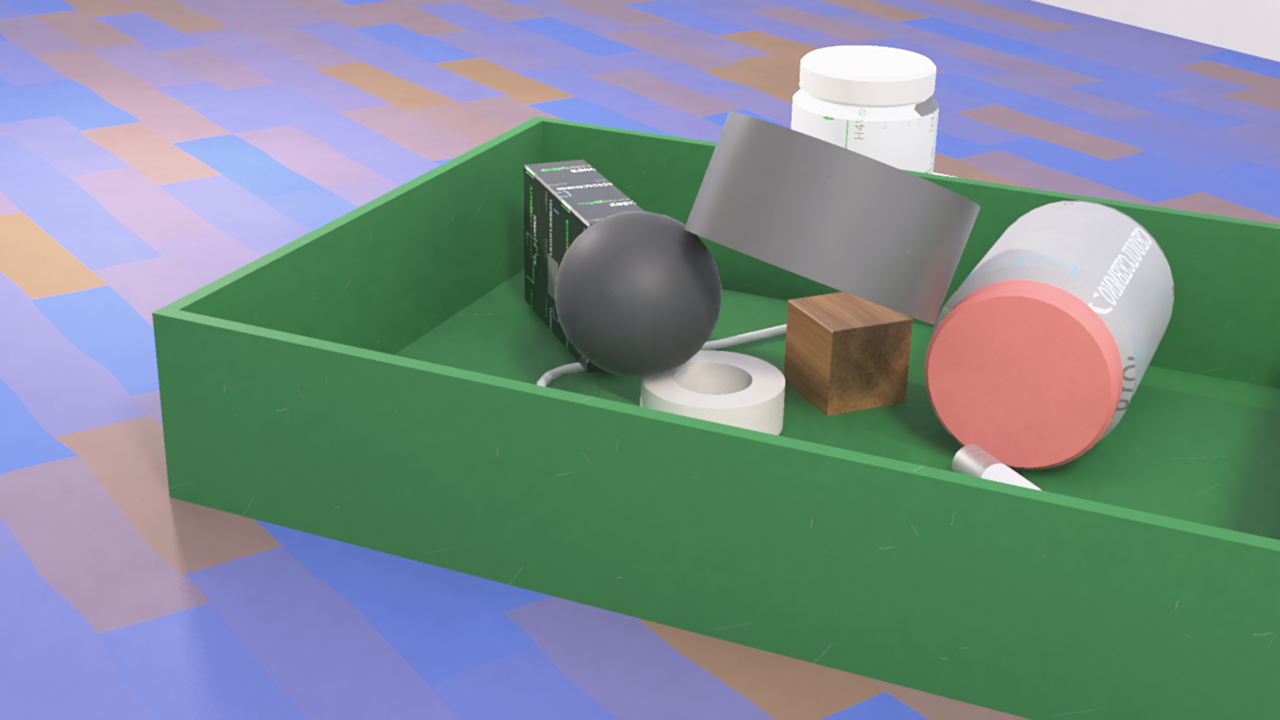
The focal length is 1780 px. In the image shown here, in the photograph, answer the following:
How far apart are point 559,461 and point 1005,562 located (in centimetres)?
15.0

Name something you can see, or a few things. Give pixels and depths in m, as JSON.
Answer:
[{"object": "ball", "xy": [638, 294], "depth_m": 0.682}]

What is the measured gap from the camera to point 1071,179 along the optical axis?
1.07 metres

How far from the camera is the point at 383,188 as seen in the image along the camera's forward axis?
1026 millimetres

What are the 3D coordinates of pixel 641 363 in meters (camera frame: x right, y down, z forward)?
(0.001, 0.001, 0.697)

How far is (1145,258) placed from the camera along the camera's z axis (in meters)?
0.73

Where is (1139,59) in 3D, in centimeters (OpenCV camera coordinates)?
(37.9, -22.8, 135.4)

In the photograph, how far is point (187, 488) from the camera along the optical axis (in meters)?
0.67

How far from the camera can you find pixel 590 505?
59.3cm

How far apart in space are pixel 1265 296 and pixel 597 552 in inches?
13.54

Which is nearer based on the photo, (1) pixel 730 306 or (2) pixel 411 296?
(2) pixel 411 296

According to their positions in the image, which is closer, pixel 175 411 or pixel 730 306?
pixel 175 411

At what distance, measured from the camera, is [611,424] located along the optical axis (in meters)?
0.58

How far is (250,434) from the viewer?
0.65 metres

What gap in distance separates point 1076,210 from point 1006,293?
9.6 centimetres

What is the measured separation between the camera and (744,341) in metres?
0.81

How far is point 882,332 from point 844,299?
0.03 metres

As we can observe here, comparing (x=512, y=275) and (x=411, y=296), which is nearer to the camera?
(x=411, y=296)
